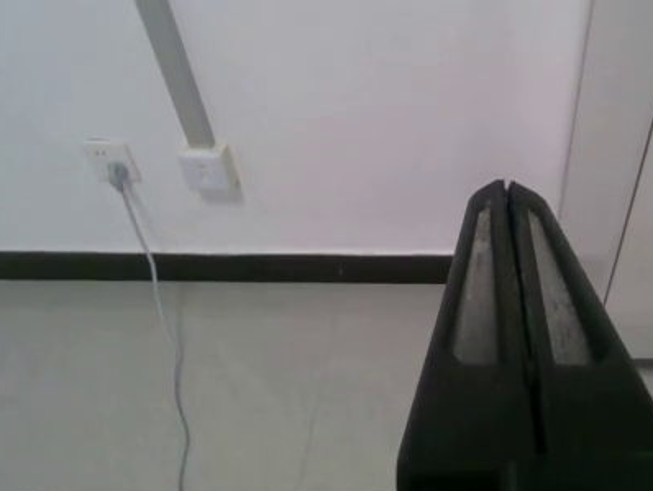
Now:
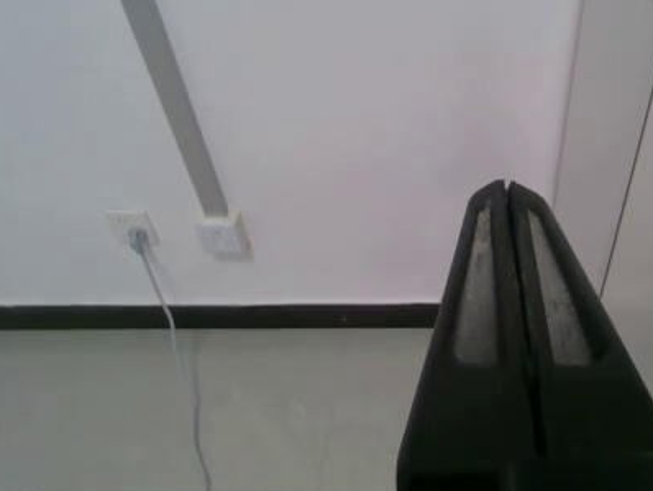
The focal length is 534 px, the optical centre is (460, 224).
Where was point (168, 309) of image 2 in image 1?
[152, 258]
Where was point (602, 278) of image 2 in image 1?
[631, 189]
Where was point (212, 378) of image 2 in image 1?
[197, 332]
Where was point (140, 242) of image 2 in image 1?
[120, 178]
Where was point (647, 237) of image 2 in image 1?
out of view
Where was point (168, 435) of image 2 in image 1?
[146, 390]
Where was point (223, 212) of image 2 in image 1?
[210, 144]
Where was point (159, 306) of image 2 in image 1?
[143, 254]
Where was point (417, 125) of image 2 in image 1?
[421, 41]
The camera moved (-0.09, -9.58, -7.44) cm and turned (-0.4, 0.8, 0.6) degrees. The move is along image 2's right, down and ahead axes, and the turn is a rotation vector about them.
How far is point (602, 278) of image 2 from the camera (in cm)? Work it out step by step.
Same point in image 1: (631, 189)
Lens distortion: small
With the camera's turn undone = (631, 189) rotated by (0.4, -0.8, -0.6) degrees = (623, 184)
Parallax in y = 184 − 278 = -94 px
Pixels from centre = 184 − 224 = -40 px
Depth = (focal length × move down − pixels from centre × move ahead) ÷ parallax = (534 × (-9.58) − (-40) × (-7.44)) ÷ (-94) = (-5115.72 − 297.6) ÷ (-94) = -5413.32 ÷ (-94) = 57.6 cm
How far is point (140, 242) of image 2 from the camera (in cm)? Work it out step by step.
Same point in image 1: (120, 178)
Lens distortion: small
With the camera's turn undone = (120, 178) rotated by (0.4, -0.8, -0.6) degrees = (109, 177)
Parallax in y = 177 − 242 = -65 px
Pixels from centre = 177 − 224 = -47 px
Depth = (focal length × move down − pixels from centre × move ahead) ÷ parallax = (534 × (-9.58) − (-47) × (-7.44)) ÷ (-65) = (-5115.72 − 349.68) ÷ (-65) = -5465.4 ÷ (-65) = 84.1 cm
